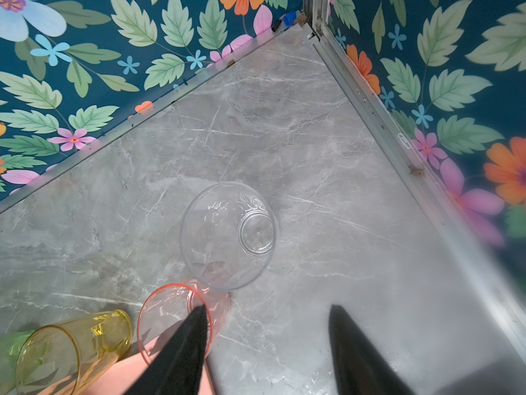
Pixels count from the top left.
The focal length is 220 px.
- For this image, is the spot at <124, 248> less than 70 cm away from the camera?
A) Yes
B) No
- A)
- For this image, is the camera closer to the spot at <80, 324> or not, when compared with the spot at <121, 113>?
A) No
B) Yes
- B)
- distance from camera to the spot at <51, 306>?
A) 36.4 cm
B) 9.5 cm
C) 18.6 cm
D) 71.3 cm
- A)
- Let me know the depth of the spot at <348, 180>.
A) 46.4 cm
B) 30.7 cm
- B)
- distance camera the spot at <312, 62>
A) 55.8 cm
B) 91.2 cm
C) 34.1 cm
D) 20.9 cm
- C)
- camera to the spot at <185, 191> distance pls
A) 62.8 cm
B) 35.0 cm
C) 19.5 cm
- B)
